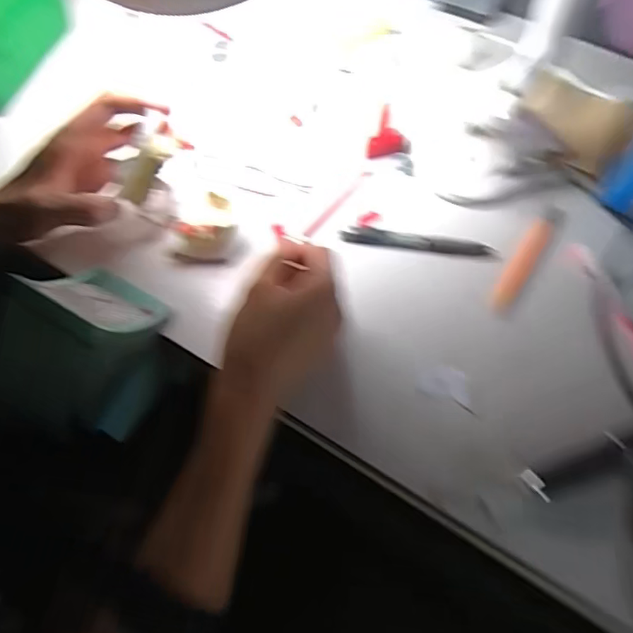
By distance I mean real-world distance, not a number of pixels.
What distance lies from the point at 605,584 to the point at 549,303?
20.7 centimetres

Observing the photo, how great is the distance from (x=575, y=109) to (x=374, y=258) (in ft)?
0.910

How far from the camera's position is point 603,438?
0.362 m

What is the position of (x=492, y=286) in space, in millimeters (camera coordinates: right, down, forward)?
(147, -25, 442)

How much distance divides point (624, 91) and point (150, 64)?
1.654 ft

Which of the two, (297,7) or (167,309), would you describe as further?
(297,7)

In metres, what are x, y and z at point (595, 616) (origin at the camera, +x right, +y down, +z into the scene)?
(0.180, 0.194, 0.340)

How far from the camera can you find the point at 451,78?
553 mm

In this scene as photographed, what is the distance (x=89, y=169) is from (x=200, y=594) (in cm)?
32.9

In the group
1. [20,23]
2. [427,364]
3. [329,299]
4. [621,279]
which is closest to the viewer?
[329,299]

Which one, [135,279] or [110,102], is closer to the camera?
[110,102]

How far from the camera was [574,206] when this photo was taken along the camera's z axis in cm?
47.8

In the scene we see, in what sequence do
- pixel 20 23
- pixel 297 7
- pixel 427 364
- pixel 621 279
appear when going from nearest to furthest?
pixel 427 364, pixel 621 279, pixel 20 23, pixel 297 7

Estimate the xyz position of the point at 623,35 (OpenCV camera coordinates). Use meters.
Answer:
(0.270, -0.247, 0.464)

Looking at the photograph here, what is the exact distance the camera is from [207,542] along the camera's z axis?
0.294 m

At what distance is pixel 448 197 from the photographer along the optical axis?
1.555ft

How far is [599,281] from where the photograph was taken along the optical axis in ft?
1.447

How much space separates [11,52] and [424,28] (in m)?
0.422

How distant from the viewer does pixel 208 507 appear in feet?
0.986

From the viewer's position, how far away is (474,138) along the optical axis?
0.499 metres

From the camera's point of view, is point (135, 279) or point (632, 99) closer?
point (135, 279)

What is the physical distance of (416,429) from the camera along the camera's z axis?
38.3cm

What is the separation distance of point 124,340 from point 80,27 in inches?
16.47
